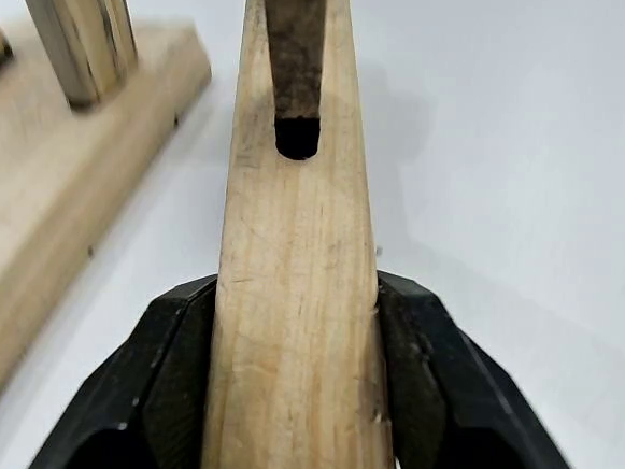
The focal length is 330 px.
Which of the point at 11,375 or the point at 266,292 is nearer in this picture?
the point at 266,292

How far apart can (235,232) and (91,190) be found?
0.085 meters

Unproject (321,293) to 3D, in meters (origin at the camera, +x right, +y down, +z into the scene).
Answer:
(0.002, 0.014, 0.078)

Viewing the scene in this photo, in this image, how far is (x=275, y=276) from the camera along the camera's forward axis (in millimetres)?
80

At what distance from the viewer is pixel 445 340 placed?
6.0cm

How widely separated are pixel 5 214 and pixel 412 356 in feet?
0.479

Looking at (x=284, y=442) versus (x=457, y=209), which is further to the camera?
(x=457, y=209)

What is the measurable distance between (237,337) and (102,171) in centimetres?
10.7

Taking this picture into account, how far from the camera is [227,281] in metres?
0.080

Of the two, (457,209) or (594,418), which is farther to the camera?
(457,209)

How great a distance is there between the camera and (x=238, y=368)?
70 mm

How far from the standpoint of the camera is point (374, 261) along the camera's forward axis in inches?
3.32

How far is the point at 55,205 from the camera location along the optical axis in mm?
120

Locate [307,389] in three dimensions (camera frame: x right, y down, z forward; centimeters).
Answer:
(-0.1, 3.4, 6.9)

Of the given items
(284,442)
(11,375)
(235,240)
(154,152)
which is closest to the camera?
(284,442)

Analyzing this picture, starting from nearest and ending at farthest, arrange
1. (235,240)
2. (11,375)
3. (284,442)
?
(284,442), (235,240), (11,375)

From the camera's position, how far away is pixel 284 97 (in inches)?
3.39

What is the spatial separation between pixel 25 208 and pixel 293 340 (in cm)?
11.6

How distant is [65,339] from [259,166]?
0.313ft

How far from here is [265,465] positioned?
62 mm

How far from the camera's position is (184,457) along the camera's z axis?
5.8 cm

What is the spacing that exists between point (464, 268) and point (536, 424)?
73 mm

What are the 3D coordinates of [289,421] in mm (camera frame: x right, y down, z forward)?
(-5, 39, 66)
